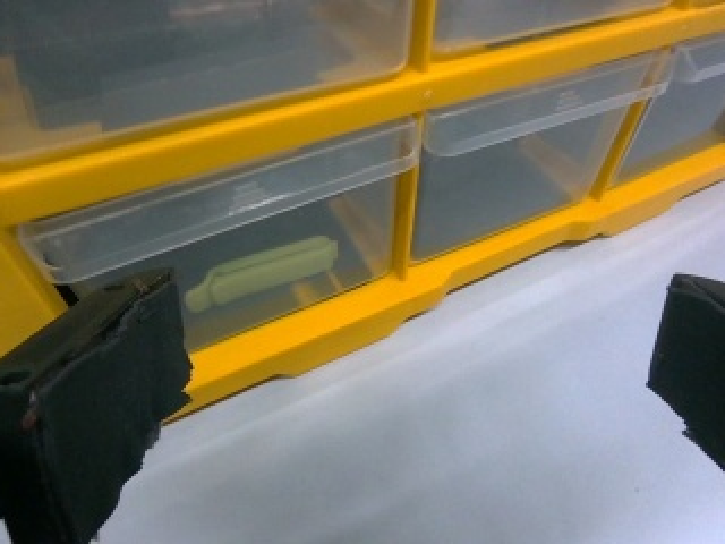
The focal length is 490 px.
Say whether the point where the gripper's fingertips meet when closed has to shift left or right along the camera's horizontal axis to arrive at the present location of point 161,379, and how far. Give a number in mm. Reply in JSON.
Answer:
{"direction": "left", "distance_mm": 46}

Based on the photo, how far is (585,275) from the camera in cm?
25.4

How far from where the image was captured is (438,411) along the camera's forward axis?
203 millimetres

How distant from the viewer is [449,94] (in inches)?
6.14

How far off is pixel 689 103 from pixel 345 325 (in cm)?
20.5

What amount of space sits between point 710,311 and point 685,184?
24.1cm

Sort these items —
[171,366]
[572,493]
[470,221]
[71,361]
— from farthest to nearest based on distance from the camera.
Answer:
[470,221]
[572,493]
[171,366]
[71,361]

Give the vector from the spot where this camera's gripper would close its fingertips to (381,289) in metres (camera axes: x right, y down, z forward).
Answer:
(-0.003, 0.000, 0.100)

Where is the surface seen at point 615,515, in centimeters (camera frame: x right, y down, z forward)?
(9.3, 8.9, 17.7)

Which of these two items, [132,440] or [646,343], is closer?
[132,440]

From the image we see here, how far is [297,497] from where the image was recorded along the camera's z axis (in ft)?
0.59

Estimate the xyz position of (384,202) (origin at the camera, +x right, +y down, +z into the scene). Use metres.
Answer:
(0.008, -0.026, 0.183)

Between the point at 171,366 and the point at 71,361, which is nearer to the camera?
the point at 71,361

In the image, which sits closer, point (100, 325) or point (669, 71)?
point (100, 325)

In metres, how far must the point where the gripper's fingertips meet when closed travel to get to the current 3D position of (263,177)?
0.06

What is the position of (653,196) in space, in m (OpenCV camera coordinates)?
(0.159, -0.041, 0.264)

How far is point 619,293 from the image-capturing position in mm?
246

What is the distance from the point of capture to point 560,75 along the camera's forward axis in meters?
0.17

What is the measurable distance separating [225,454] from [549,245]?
7.21 inches

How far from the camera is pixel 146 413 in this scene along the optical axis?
0.258 ft

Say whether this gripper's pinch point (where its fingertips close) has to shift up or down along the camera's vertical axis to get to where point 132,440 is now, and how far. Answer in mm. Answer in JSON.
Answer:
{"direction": "down", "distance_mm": 18}

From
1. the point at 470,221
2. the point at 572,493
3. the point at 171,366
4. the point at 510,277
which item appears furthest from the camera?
the point at 510,277

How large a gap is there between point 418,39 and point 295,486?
0.518 ft

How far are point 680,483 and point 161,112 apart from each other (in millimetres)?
219

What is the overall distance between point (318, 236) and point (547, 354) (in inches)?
4.72

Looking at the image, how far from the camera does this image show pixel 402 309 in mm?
216

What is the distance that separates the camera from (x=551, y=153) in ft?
0.70
